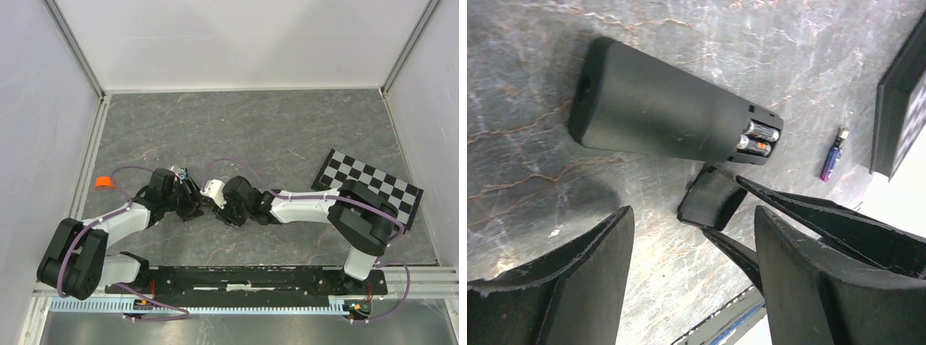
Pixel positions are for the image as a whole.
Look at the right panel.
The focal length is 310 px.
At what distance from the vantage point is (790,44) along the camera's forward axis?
0.195m

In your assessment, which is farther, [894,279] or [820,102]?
[820,102]

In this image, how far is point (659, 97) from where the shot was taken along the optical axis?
0.119 metres

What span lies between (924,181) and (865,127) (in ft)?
1.148

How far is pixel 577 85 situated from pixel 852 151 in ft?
1.403

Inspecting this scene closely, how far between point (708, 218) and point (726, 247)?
0.077ft

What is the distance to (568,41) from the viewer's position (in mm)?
100

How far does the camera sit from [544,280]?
0.216 ft

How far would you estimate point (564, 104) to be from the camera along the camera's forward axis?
0.108 metres

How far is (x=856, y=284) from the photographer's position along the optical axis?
5.6 cm

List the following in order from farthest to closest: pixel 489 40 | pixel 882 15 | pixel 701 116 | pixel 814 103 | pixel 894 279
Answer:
pixel 882 15 > pixel 814 103 > pixel 701 116 > pixel 489 40 > pixel 894 279

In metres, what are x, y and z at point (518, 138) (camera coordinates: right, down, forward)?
(-0.059, -0.011, 0.102)

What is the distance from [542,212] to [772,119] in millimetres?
144

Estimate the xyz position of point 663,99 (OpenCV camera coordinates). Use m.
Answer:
(-0.013, -0.029, 0.122)

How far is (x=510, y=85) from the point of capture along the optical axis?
9.3 cm

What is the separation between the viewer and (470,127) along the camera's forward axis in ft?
0.297

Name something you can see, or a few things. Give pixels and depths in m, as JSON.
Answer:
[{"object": "black remote control", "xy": [660, 115], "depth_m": 0.124}]

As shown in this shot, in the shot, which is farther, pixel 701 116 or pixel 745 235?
pixel 745 235
